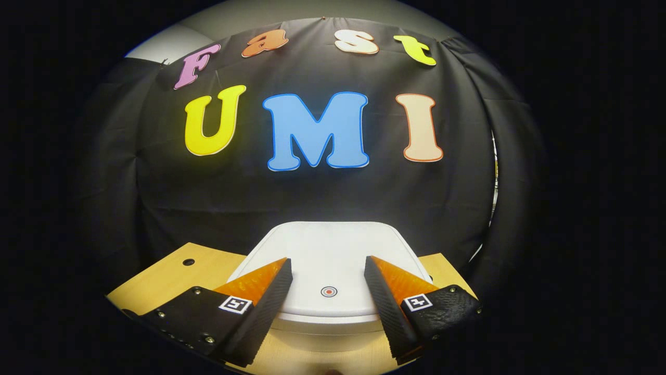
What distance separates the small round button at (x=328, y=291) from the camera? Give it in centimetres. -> 11.6 cm
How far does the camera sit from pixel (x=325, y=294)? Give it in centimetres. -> 11.3 cm
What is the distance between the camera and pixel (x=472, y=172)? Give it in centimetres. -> 52.0 cm
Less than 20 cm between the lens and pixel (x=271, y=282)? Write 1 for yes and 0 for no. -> 1
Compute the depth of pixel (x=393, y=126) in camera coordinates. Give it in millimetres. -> 510 mm
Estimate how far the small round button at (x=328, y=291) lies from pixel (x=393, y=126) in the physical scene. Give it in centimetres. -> 57.1 cm
